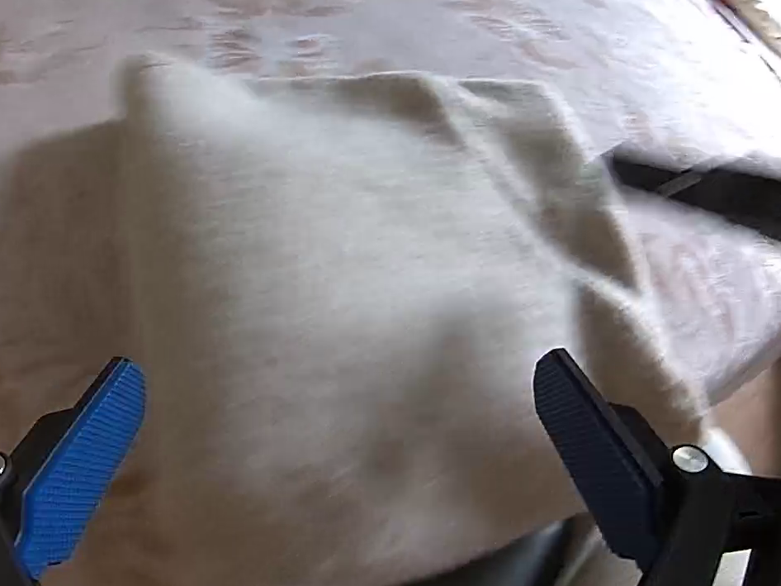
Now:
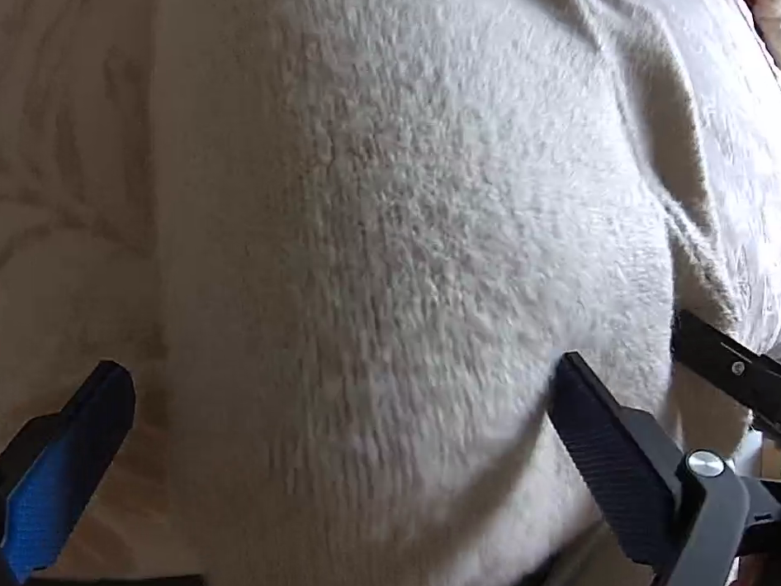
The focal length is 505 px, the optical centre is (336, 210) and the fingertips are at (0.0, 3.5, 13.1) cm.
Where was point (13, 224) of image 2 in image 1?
[58, 377]
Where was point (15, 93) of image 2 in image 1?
[43, 288]
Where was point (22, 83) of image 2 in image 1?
[46, 280]
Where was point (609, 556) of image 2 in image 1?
[601, 553]
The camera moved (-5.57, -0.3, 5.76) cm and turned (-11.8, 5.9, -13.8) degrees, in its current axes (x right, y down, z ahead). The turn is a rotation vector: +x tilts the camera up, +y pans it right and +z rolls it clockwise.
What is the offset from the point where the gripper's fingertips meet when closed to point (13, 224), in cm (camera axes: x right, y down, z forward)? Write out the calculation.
Same point in image 1: (58, 377)
Lens distortion: too large to triangulate
Depth ≈ 13.1 cm
Right of the camera ≈ -9.8 cm
Down from the camera ≈ 0.4 cm
From the fingertips = (right, down, depth) - fingertips = (-9.8, 0.4, 13.1) - (0.0, 3.5, 13.1) = (-9.8, -3.1, 0.0) cm
Is that point where the fingertips would close? no
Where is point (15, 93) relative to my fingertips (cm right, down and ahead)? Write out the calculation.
Same point in image 1: (43, 288)
Lens distortion: too large to triangulate
Depth ≈ 14.4 cm
Right of the camera ≈ -11.0 cm
Down from the camera ≈ -4.0 cm
From the fingertips = (right, down, depth) - fingertips = (-11.0, -4.0, 14.4) - (0.0, 3.5, 13.1) = (-11.0, -7.5, 1.3) cm
Is that point where the fingertips would close? no
